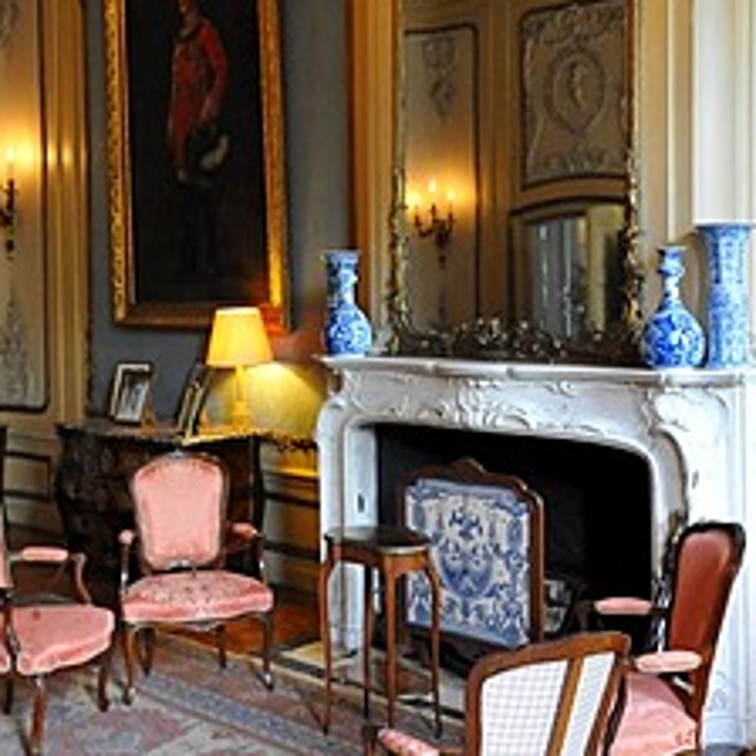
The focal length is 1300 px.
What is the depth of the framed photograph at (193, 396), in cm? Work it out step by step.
Endpoints: (202, 364), (183, 437)
Physical span ≈ 38.4 cm
Span in the image = √((202 - 183)² + (437 - 364)²) = 75 px
Depth = focal length × physical span / span in the image = 1300 × 38.4 / 75 = 665.6 cm
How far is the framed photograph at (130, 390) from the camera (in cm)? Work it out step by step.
Endpoints: (134, 362), (125, 424)
Physical span ≈ 35.0 cm
Span in the image = √((134 - 125)² + (424 - 362)²) = 63 px
Depth = focal length × physical span / span in the image = 1300 × 35.0 / 63 = 722.2 cm
